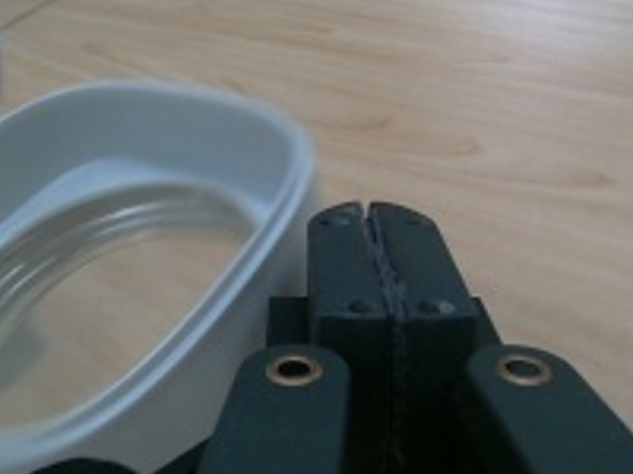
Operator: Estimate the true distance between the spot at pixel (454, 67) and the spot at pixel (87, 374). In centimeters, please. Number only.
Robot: 20.1
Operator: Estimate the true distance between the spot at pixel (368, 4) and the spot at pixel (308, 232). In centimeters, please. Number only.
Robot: 28.8
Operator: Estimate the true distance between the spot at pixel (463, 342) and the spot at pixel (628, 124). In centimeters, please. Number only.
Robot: 20.9
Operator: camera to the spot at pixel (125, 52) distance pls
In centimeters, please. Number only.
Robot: 38.6
